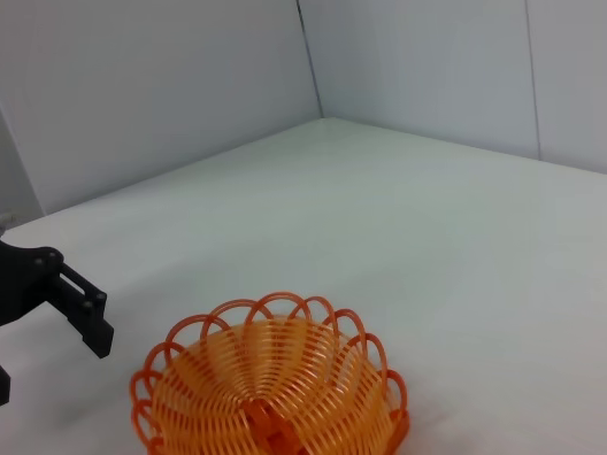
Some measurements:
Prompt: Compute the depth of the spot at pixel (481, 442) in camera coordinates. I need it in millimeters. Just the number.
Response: 331

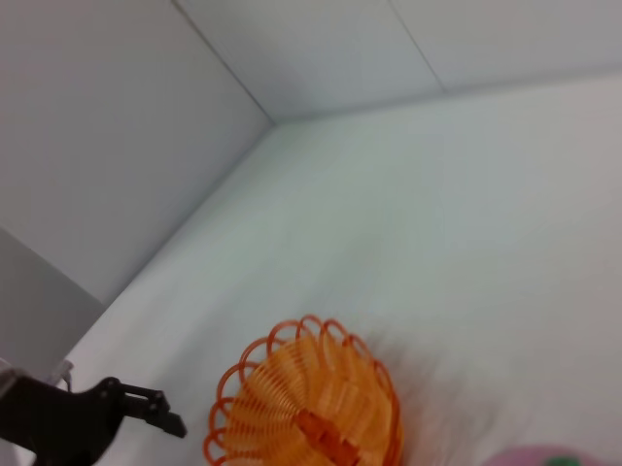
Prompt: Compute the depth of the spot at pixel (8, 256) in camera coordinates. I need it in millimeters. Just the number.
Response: 1063

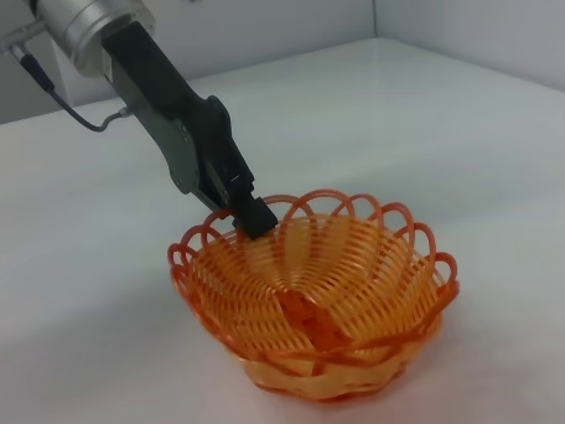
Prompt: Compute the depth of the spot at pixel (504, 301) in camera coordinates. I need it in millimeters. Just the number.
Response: 396

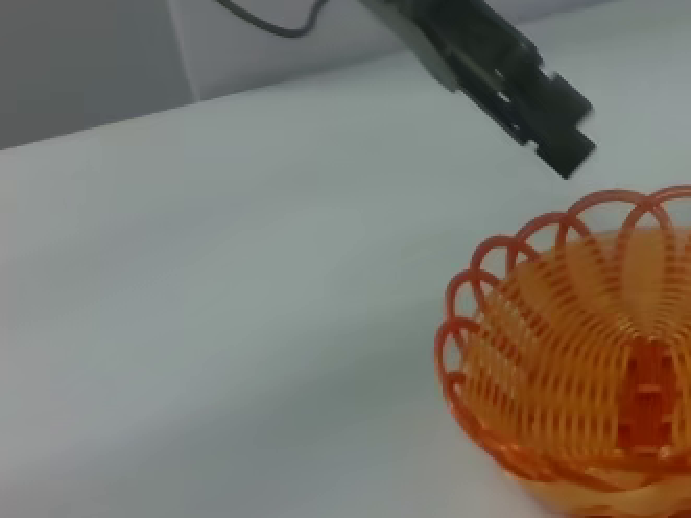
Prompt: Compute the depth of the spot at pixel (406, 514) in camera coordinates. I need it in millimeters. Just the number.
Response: 383

